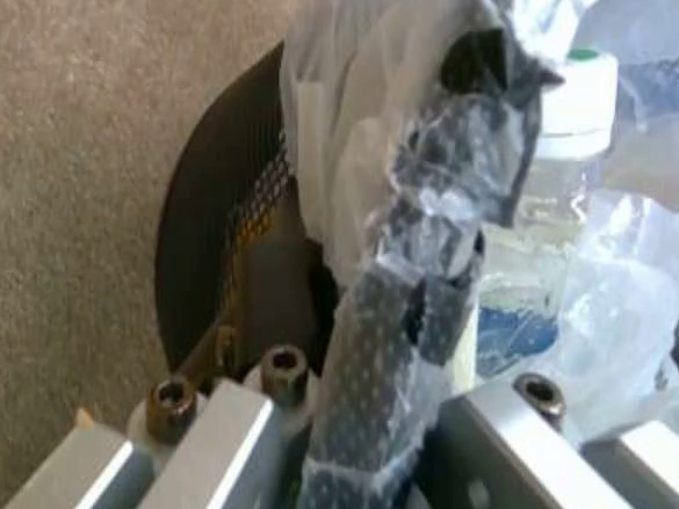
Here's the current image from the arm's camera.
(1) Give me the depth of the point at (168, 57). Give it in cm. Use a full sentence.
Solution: From where the picture was taken, the point at (168, 57) is about 37.3 centimeters away.
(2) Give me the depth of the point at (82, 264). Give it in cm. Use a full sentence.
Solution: From where the picture was taken, the point at (82, 264) is about 31.7 centimeters away.
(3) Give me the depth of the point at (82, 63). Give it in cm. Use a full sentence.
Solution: From where the picture was taken, the point at (82, 63) is about 33.7 centimeters away.
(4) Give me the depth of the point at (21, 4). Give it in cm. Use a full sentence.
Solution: From where the picture was taken, the point at (21, 4) is about 32.0 centimeters away.
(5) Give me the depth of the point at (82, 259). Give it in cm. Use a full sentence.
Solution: From where the picture was taken, the point at (82, 259) is about 31.7 centimeters away.
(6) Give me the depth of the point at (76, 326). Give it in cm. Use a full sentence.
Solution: From where the picture was taken, the point at (76, 326) is about 30.9 centimeters away.
